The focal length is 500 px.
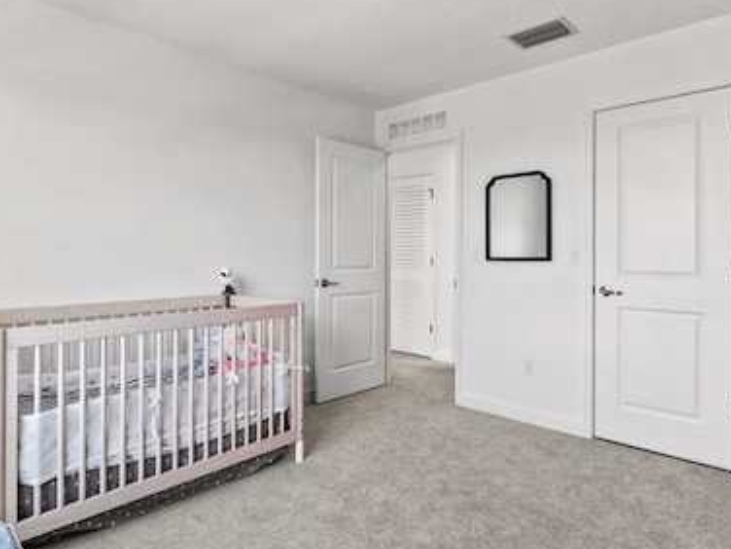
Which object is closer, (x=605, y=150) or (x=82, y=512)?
(x=82, y=512)

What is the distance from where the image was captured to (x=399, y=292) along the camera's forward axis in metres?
5.55

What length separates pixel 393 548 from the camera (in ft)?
6.07

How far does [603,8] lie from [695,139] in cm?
82

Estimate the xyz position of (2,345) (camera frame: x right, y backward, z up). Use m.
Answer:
(-1.22, -1.73, -0.24)

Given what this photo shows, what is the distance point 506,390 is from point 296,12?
259 cm

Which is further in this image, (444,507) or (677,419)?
(677,419)

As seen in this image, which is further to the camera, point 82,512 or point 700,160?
point 700,160

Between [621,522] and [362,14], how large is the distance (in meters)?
2.55

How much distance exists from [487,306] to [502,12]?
1.83 m

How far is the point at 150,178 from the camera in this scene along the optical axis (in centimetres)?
282

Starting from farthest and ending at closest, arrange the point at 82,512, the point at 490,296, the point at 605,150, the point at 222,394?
1. the point at 490,296
2. the point at 605,150
3. the point at 222,394
4. the point at 82,512

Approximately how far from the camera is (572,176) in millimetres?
2944

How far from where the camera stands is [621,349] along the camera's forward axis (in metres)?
2.79

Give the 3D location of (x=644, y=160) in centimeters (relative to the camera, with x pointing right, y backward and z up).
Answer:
(153, -266, 63)

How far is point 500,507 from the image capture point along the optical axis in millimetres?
2132

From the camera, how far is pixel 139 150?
2.76 m

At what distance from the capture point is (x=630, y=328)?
108 inches

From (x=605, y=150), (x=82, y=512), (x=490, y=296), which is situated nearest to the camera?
(x=82, y=512)

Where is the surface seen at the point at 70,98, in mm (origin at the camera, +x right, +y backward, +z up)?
(-1466, -2519, 885)

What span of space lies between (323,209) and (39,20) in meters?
1.91

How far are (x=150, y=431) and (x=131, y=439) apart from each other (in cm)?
8

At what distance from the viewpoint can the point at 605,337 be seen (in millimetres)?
2842
